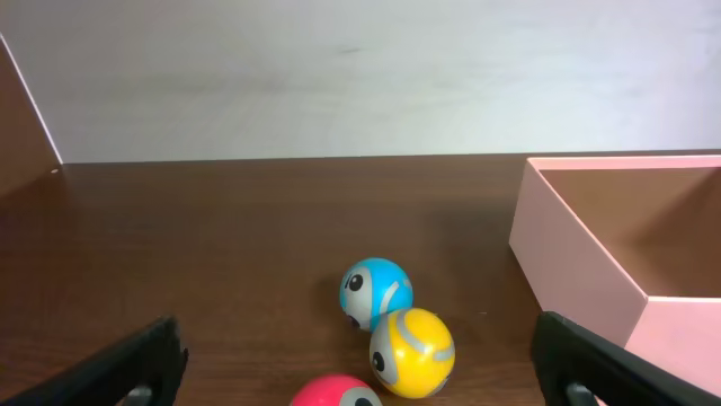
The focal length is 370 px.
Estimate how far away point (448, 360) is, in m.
0.23
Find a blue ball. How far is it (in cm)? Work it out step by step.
Location: (376, 291)
Edges: (344, 310), (403, 272)
Size in pixels = √((403 − 344)² + (310 − 272)²) = 70 px
True size ≈ 5.5 cm
Distance = focal length × true size / size in pixels = 370 × 5.5 / 70 = 29.1 cm
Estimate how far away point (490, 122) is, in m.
0.60
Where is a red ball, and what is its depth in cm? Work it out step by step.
Location: (334, 389)
Edges: (300, 390), (372, 390)
Size in pixels = 372 − 300 = 72 px
True size ≈ 4.1 cm
Distance = focal length × true size / size in pixels = 370 × 4.1 / 72 = 21.1 cm
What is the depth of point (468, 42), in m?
0.54
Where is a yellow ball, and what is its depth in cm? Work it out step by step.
Location: (411, 340)
Edges: (370, 352), (454, 352)
Size in pixels = 454 − 370 = 84 px
True size ≈ 5.5 cm
Distance = focal length × true size / size in pixels = 370 × 5.5 / 84 = 24.2 cm
